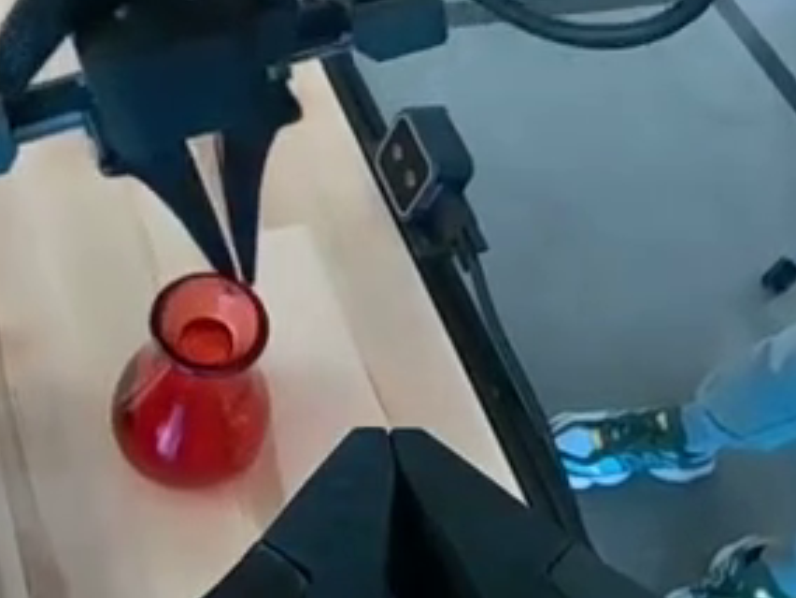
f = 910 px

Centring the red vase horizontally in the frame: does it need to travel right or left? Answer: right
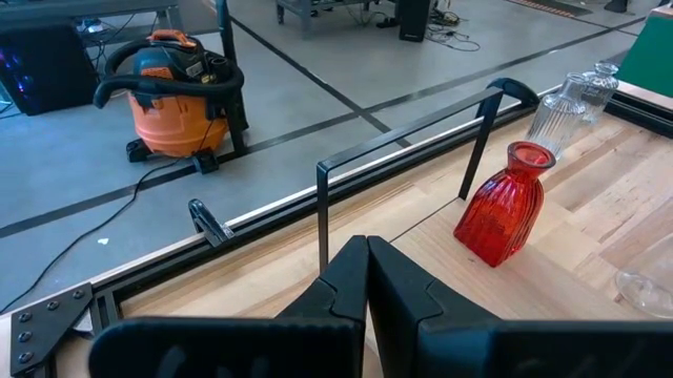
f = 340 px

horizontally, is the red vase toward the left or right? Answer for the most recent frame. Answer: right
